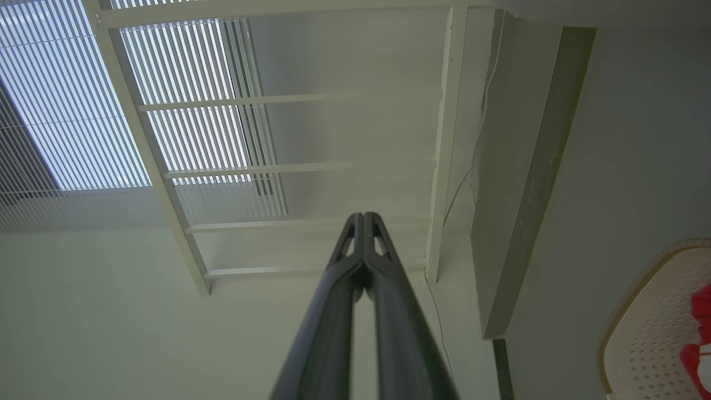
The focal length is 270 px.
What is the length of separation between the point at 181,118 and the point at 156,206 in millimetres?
492

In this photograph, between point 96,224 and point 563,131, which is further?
point 96,224

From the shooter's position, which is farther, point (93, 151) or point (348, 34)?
point (93, 151)

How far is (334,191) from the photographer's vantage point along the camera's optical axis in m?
1.051

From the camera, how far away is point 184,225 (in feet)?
2.779

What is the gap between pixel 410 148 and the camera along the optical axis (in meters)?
0.990

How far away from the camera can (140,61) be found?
0.739 meters

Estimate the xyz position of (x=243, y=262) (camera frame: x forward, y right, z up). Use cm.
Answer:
(100.1, -41.1, -23.4)

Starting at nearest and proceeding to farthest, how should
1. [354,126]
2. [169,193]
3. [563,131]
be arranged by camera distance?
[563,131], [169,193], [354,126]

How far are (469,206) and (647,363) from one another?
71.1 cm

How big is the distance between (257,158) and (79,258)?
0.865 meters

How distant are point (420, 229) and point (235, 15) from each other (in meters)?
0.847

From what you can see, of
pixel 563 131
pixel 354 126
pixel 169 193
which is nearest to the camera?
pixel 563 131

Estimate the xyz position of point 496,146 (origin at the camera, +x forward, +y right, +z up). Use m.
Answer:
(0.767, 0.405, 0.150)

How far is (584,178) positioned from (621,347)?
13.10 inches

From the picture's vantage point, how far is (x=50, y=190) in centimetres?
107.7

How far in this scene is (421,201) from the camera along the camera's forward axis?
1.063 metres

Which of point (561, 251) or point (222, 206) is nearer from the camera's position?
point (561, 251)

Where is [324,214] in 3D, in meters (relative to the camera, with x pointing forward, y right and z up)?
(1.090, -0.120, -0.059)

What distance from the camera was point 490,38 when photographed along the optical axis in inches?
30.63

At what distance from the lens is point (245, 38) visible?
74.9 centimetres

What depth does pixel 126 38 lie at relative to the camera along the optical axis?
0.659m

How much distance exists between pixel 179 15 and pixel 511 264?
1.054 m
